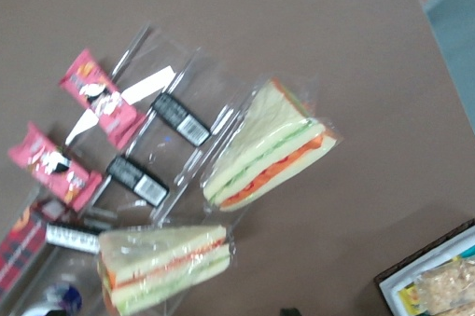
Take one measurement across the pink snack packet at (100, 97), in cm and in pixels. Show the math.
True size ~ 11.9 cm
Edges: (72, 65), (133, 134)
Size in pixels = sqrt((133 - 72)**2 + (134 - 65)**2) = 92 px
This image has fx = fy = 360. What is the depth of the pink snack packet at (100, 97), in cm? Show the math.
Depth = focal length * true size / size in pixels = 360 * 11.9 / 92 = 46.6 cm
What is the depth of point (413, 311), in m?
0.55
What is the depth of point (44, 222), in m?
0.44
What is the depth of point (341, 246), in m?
0.58
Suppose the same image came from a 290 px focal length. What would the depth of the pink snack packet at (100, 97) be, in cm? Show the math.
Depth = focal length * true size / size in pixels = 290 * 11.9 / 92 = 37.5 cm
